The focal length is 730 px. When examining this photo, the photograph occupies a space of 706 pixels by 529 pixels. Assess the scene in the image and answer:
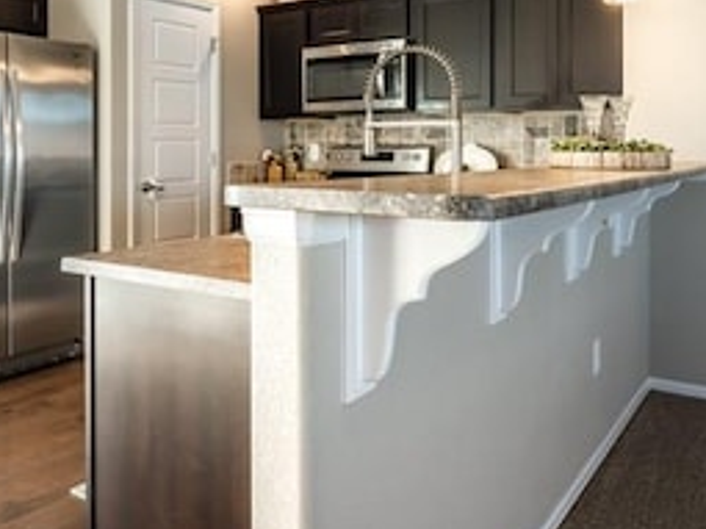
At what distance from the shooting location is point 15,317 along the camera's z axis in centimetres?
373

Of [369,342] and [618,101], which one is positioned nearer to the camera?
[369,342]

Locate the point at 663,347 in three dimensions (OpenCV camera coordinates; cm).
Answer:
(146, 35, 364)

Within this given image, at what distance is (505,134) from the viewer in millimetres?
4475

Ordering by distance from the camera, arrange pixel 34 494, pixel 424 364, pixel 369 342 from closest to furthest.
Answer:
1. pixel 369 342
2. pixel 424 364
3. pixel 34 494

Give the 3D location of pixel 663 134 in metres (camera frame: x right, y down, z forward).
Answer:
(1.45, -0.63, 3.43)

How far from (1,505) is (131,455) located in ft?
3.76

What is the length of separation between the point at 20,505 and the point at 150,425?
3.97 ft

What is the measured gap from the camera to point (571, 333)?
2.52 m

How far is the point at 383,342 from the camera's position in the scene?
4.37 ft

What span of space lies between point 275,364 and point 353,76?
3525 mm

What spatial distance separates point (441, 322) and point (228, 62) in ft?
11.7

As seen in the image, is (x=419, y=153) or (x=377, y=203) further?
(x=419, y=153)

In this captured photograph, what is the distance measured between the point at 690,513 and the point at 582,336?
0.60m

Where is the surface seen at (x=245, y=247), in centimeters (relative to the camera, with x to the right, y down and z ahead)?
(-27, -5, 178)

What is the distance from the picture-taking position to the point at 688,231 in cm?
347

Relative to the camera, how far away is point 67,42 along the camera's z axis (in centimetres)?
382

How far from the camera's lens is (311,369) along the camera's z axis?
1232mm

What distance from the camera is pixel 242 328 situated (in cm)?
142

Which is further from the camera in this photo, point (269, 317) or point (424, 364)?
point (424, 364)

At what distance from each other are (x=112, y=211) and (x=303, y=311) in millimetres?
3119

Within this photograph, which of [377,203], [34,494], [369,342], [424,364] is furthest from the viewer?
[34,494]

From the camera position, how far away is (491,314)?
70.0 inches
